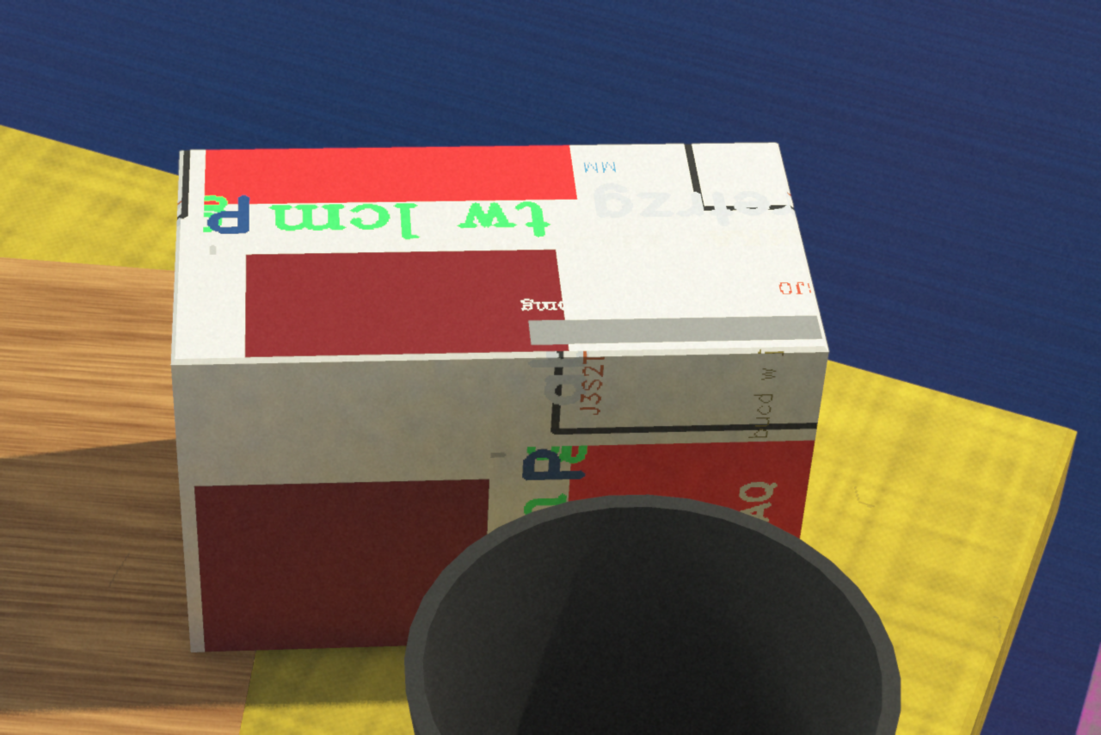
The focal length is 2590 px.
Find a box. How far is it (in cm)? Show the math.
Location: (469, 362)
Opposite edges: (174, 401), (823, 382)
Apparent span = √((823 - 174)² + (401 - 382)²) = 649 px
Physical span ≈ 12.2 cm
Distance = focal length · physical span / apparent span = 2590 · 12.2 / 649 = 48.7 cm
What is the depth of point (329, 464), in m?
0.495
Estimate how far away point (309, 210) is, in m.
0.510
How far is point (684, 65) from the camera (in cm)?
94.1
